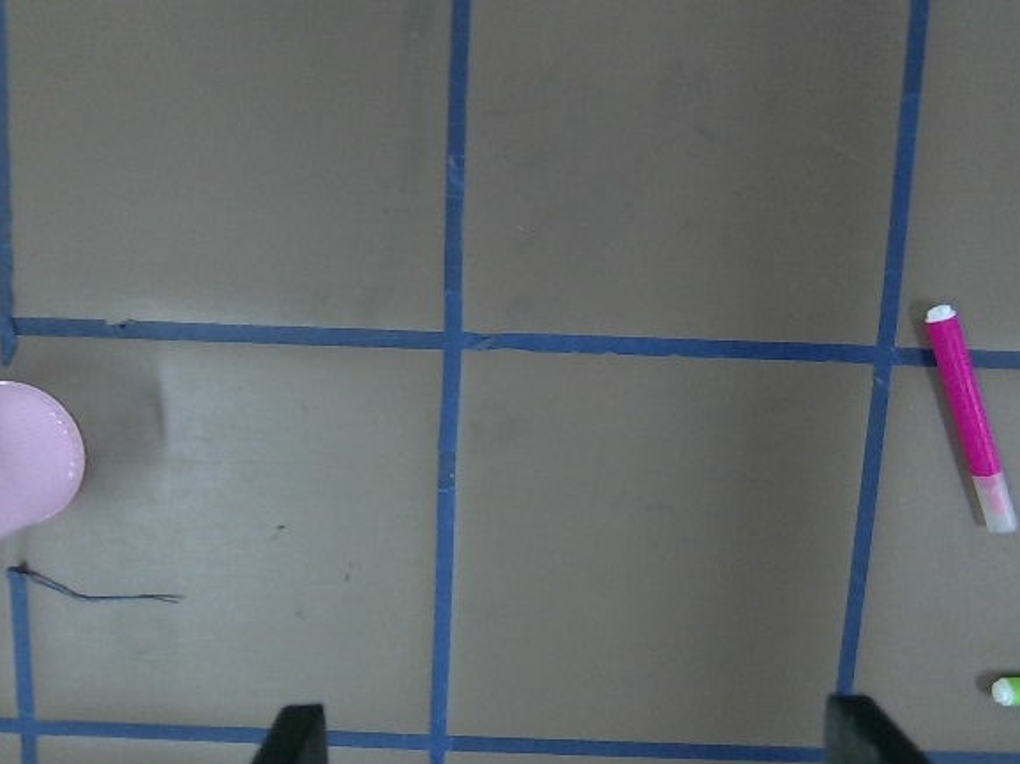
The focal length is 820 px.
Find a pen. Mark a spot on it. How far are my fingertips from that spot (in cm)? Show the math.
Where the fingertips would meet: pixel (570, 719), depth: about 16.0 cm
Pen: pixel (943, 327), depth: about 43.5 cm
Forward = object depth - fingertip depth = 43.5 - 16.0 = 27.5 cm
Right of the fingertips: about 21.8 cm
Down from the fingertips: about -10.9 cm
Distance = sqrt(forward^2 + right^2 + down^2) = sqrt(27.5^2 + 21.8^2 + (-10.9)^2) = 36.7 cm
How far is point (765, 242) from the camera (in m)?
0.44
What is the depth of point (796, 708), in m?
0.48
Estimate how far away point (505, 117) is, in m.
0.43
